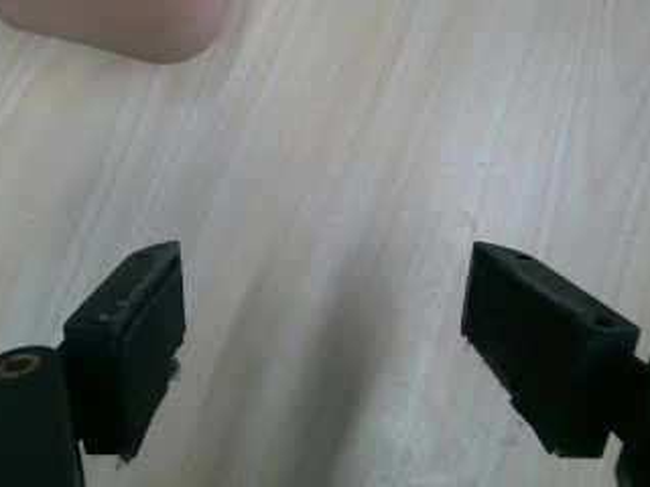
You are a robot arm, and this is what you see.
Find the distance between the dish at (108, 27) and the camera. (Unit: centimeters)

Roughly 13.4 cm.

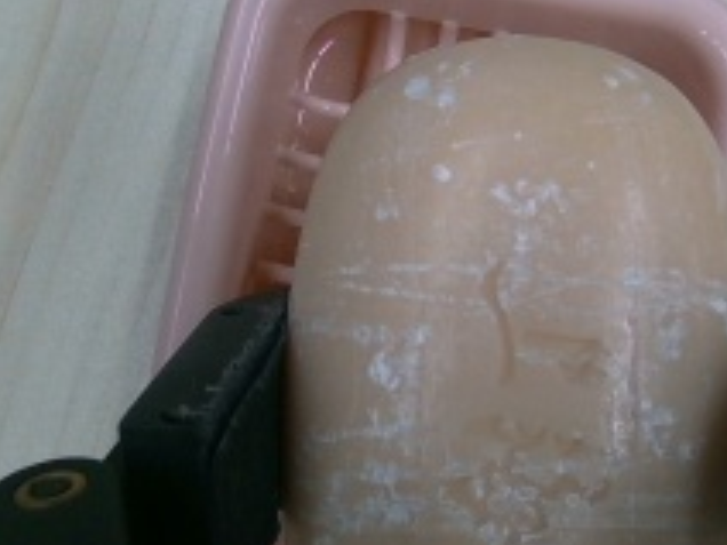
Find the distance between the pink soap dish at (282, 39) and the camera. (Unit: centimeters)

Roughly 12.1 cm.

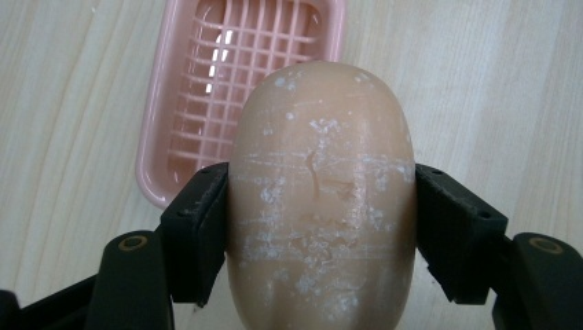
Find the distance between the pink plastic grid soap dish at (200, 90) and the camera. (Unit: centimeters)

Roughly 15.4 cm.

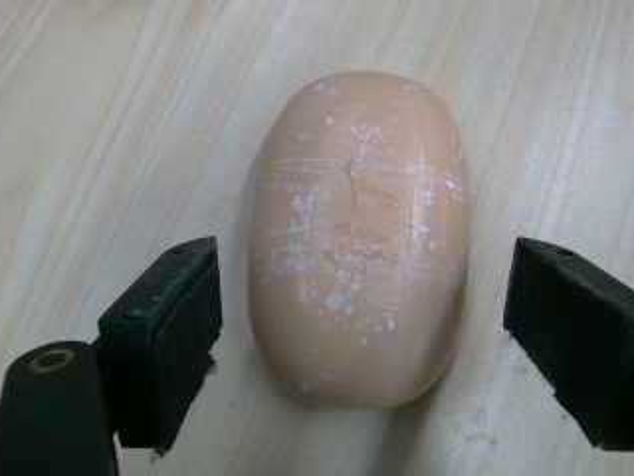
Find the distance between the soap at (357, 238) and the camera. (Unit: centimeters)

Roughly 10.5 cm.

